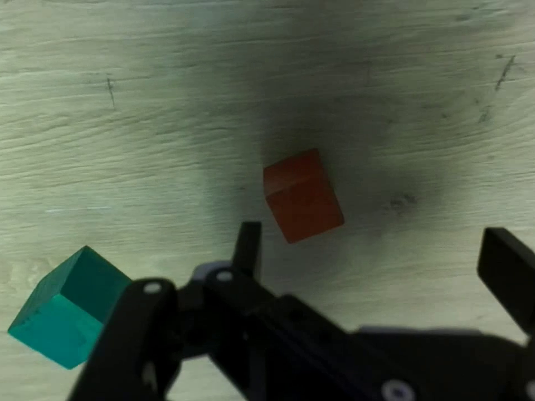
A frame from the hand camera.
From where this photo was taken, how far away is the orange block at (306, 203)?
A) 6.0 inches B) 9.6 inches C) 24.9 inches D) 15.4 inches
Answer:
B) 9.6 inches
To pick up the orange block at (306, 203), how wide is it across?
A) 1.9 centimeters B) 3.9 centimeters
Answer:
B) 3.9 centimeters
